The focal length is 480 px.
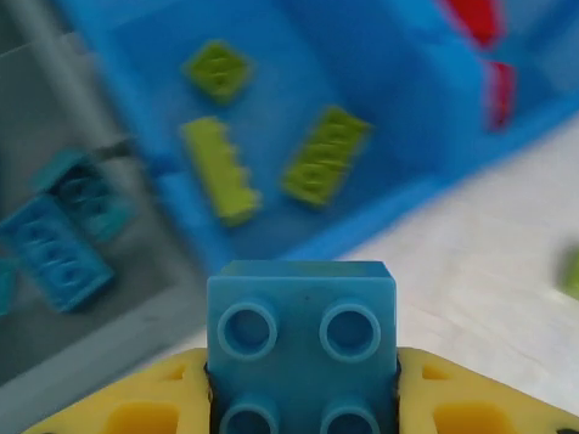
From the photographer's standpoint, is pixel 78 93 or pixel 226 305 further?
pixel 78 93

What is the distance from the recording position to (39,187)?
281mm

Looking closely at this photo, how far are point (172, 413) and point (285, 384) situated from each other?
1.8 cm

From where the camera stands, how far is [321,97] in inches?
13.18

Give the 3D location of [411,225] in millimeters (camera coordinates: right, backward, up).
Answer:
(82, -319, -6)

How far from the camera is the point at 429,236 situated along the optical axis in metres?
0.319

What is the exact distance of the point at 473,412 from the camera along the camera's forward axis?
66 mm

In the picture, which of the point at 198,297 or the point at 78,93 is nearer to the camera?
the point at 78,93

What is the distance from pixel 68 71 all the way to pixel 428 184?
18.9cm

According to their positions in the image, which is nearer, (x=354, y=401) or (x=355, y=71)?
(x=354, y=401)

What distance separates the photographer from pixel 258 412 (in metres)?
0.071

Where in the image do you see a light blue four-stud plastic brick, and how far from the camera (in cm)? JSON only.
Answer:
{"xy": [302, 344], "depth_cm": 7.7}

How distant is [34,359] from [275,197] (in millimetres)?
169

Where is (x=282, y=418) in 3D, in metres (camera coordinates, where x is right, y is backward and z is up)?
(-0.001, -0.077, -0.032)

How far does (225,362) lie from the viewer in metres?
0.078

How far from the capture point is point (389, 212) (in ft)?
0.856

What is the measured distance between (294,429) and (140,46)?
0.316m

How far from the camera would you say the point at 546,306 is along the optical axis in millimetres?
313
